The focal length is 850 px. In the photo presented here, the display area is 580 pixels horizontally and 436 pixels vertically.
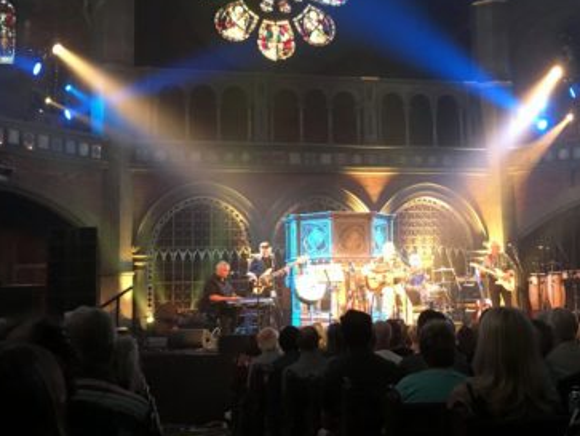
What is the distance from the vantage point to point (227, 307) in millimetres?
16405

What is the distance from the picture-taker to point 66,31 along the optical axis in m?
20.4

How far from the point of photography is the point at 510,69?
866 inches

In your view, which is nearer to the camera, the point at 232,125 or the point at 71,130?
the point at 71,130

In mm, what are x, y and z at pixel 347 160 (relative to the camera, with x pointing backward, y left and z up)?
(-20667, -1414, 1413)

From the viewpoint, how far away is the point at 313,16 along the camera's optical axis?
23.5 metres

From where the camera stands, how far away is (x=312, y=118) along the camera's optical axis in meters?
22.2

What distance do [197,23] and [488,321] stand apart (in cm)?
1990

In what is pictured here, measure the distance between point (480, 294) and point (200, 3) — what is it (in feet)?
35.3

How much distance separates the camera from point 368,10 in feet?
78.3

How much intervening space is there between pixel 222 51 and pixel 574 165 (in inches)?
380

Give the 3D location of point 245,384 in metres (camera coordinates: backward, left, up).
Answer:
(-10.58, 0.55, -2.05)

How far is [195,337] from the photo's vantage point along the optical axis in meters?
14.0

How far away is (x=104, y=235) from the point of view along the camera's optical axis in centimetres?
1883

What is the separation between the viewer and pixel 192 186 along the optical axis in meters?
19.6

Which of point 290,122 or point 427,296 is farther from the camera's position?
point 290,122

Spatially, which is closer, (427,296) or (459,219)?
(427,296)

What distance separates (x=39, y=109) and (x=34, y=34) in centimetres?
249

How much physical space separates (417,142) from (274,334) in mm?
13752

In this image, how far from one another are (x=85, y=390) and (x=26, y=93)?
17.2m

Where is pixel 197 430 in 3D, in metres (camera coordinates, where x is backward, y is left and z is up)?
(-11.80, 1.27, -2.91)
